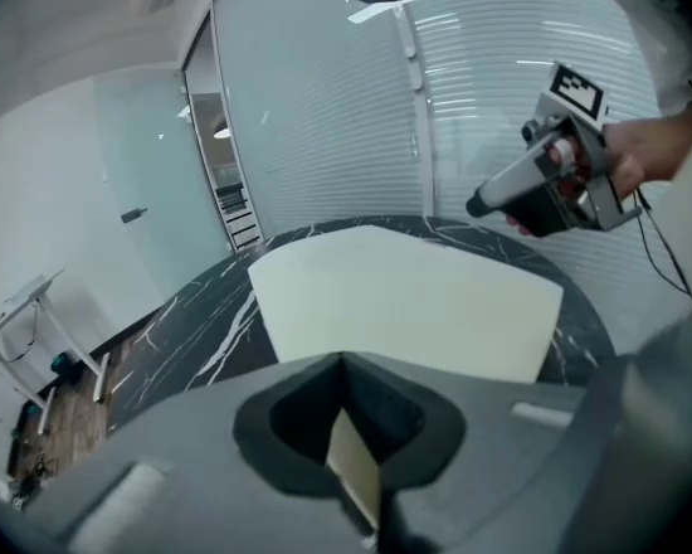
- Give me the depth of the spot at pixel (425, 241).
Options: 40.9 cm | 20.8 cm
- 40.9 cm
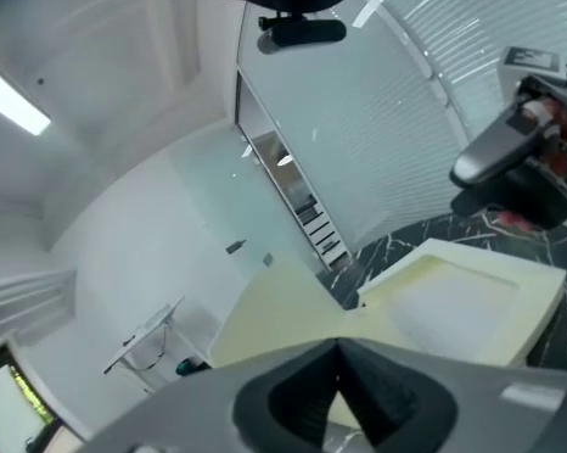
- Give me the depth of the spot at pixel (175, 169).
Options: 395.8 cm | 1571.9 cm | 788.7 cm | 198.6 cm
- 198.6 cm
